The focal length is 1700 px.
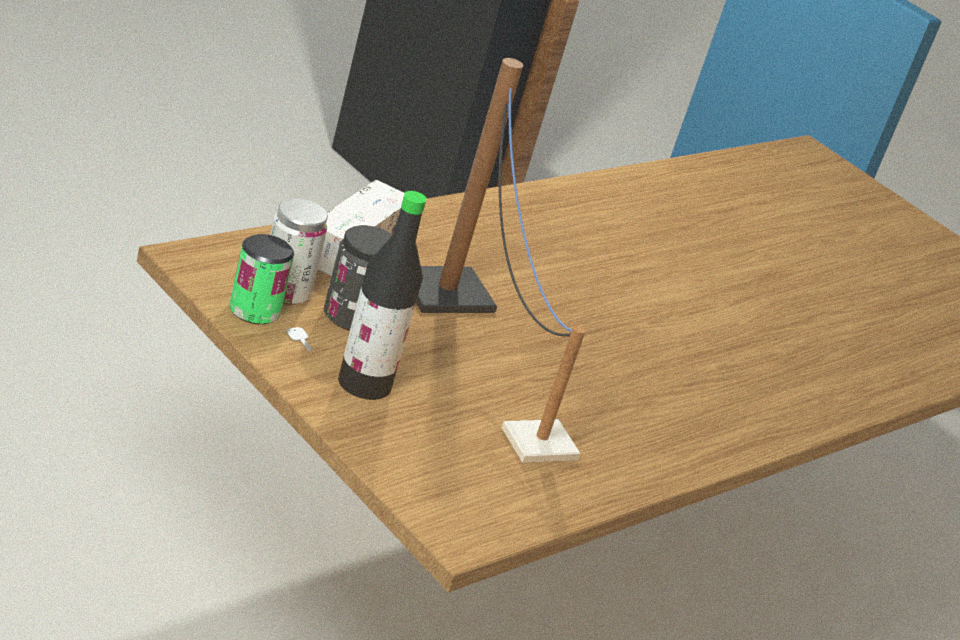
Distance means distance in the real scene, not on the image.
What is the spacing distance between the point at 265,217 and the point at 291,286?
1449mm

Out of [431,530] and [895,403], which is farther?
[895,403]

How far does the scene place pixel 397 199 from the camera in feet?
8.763

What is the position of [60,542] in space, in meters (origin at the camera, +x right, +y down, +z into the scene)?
(-0.694, 0.368, 2.813)

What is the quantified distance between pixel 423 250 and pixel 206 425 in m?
0.705

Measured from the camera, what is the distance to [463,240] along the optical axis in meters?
2.541

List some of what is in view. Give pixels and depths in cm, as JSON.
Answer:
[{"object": "can", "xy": [261, 279], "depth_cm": 235.9}, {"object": "key", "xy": [298, 336], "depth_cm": 240.0}]

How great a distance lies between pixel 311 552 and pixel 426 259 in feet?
1.989

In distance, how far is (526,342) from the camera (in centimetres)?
254.8

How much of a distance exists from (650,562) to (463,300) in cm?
84.1

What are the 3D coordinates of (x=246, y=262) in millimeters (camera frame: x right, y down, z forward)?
(-324, -80, 2356)

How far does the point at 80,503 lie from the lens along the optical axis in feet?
9.531

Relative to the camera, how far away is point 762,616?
3122 millimetres

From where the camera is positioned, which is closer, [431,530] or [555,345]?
[431,530]

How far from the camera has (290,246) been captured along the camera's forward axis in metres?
2.389

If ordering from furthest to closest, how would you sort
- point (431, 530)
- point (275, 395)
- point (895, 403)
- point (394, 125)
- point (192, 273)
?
point (394, 125)
point (895, 403)
point (192, 273)
point (275, 395)
point (431, 530)

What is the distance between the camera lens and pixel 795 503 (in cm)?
345.4

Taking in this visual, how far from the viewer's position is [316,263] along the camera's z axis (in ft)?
8.029
